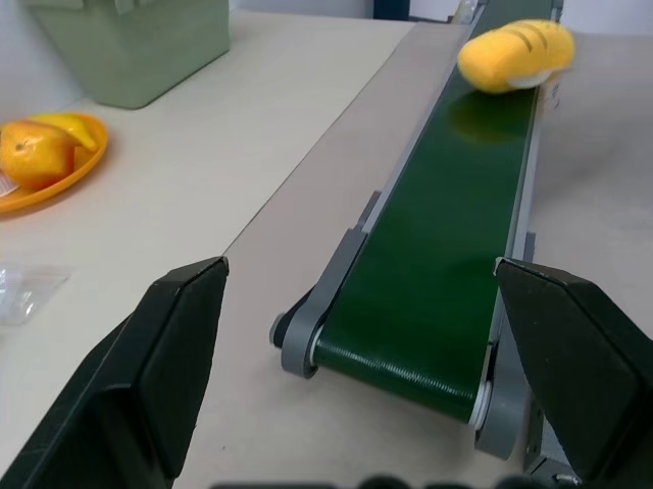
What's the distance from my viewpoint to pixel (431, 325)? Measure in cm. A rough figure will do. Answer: 19 cm
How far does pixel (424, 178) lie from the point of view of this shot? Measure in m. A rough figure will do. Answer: 0.27 m
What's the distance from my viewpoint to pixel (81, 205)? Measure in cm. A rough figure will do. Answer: 40 cm
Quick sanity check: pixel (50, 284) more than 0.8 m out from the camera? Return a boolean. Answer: false
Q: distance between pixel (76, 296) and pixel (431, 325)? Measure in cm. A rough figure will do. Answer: 28 cm
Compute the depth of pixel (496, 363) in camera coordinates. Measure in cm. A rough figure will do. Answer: 17 cm
